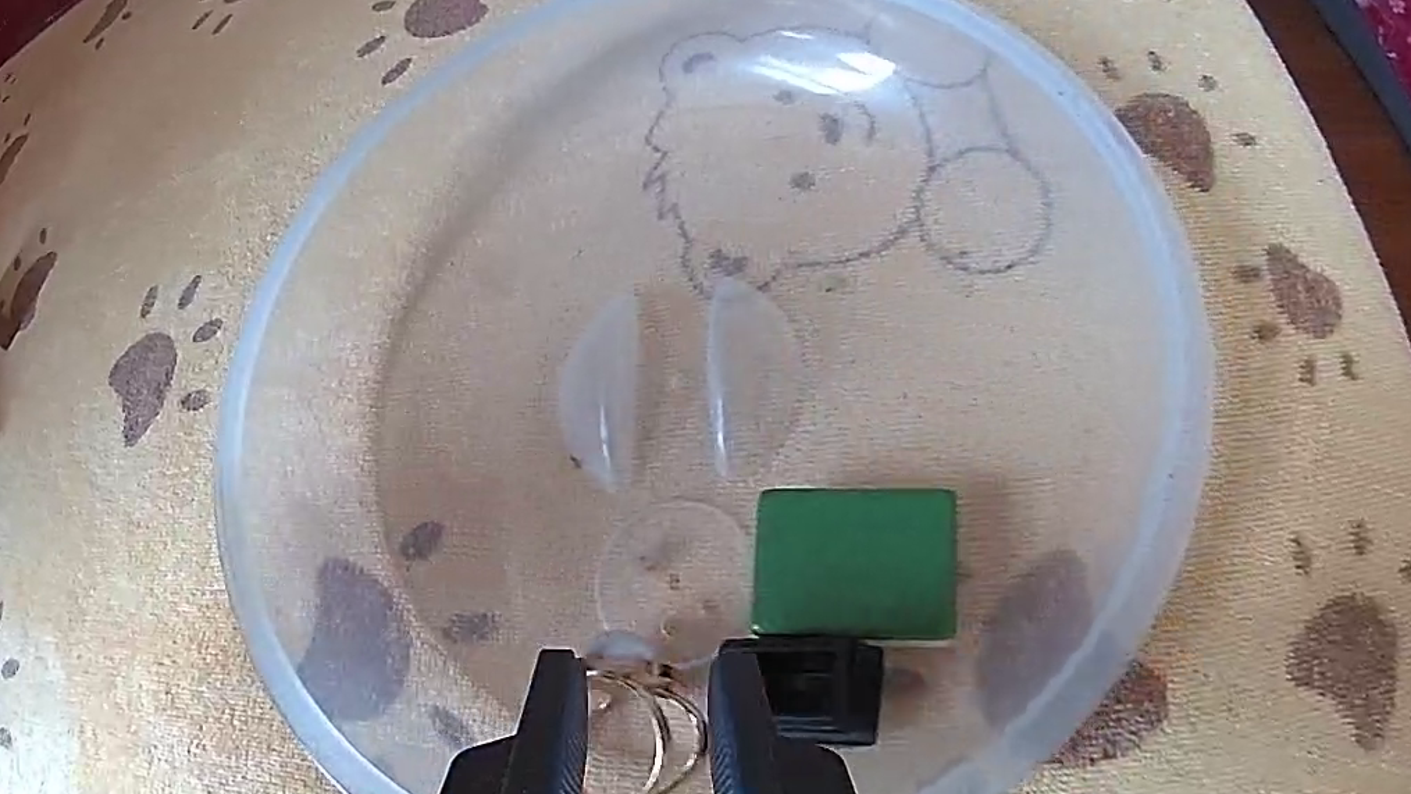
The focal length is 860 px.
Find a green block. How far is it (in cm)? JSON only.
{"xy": [844, 563], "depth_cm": 15.6}
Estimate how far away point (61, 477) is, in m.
0.272
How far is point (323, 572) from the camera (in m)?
0.215
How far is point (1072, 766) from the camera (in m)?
0.147
